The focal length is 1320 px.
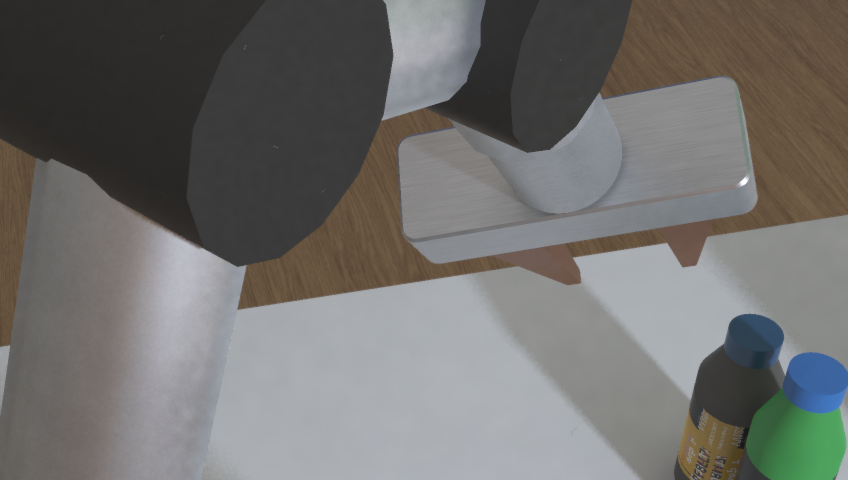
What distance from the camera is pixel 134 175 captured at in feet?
0.927

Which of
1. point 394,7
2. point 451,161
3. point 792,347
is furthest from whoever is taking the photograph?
point 792,347

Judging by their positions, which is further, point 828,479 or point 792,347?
point 792,347

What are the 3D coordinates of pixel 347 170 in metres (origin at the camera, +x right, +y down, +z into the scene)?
(-0.019, -0.017, 0.325)

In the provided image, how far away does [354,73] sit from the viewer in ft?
1.015

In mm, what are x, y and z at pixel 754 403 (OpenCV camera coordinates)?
(180, 89, 721)

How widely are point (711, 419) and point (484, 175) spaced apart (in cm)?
26.5

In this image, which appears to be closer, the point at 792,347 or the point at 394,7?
the point at 394,7

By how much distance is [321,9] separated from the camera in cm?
28.8

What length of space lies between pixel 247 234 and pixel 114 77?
0.154 feet

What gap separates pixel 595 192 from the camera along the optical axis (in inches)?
20.39

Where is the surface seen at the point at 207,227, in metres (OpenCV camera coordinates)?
(-0.047, -0.003, 0.285)

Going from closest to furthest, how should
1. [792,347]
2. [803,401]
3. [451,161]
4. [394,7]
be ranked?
1. [394,7]
2. [451,161]
3. [803,401]
4. [792,347]

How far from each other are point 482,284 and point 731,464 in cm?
23.9

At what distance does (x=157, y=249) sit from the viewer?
305 mm

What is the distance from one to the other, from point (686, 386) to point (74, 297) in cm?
60.3

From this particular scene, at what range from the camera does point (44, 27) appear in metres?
0.286

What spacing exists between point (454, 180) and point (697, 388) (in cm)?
26.2

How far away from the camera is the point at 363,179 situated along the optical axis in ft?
8.340

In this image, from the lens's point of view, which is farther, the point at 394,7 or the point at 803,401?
the point at 803,401

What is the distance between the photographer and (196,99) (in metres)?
0.267

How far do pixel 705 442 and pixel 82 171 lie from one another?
524 millimetres

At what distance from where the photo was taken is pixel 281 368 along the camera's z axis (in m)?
0.849
